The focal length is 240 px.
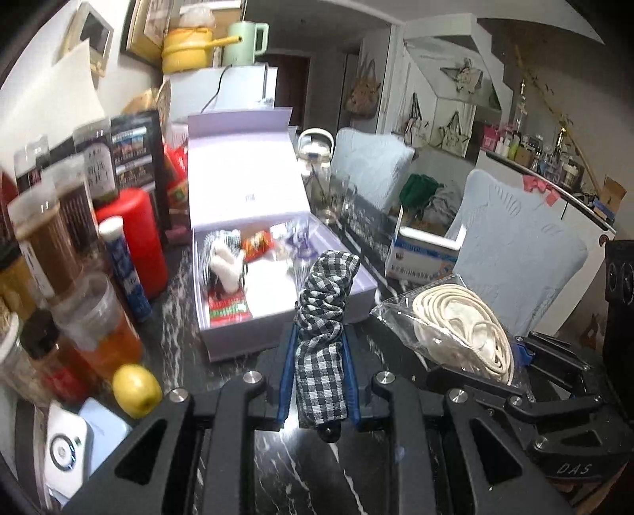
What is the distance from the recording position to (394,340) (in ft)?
1.007

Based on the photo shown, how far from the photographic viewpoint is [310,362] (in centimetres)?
9.9

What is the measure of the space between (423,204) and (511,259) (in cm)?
172.6

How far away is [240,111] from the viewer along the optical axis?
41.0cm

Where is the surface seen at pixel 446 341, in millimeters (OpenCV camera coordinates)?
(71, 40, 114)

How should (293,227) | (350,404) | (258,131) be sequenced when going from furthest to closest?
(258,131) > (293,227) > (350,404)

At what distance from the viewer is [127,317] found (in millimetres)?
209

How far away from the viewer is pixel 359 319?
330 mm

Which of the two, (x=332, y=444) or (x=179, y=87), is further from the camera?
(x=179, y=87)

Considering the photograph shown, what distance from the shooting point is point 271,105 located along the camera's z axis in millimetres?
693

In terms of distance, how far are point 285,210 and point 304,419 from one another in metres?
0.388

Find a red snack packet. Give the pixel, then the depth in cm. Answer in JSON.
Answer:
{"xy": [258, 244], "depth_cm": 40.0}

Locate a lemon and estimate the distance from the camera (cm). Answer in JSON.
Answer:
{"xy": [137, 390], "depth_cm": 15.9}

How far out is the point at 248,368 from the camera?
25.3 cm

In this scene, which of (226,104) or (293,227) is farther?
(226,104)

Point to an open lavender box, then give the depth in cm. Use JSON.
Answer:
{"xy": [238, 337], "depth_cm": 24.9}

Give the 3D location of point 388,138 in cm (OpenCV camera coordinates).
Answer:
(26.2, -46.3, 75.9)

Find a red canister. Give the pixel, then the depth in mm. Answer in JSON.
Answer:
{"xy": [135, 242], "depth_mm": 255}

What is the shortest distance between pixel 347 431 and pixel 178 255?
40.1 cm

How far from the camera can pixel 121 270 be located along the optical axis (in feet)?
0.743

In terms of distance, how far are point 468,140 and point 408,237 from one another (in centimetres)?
264.3

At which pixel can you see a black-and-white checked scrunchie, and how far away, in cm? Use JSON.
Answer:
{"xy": [323, 341], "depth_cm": 10.2}
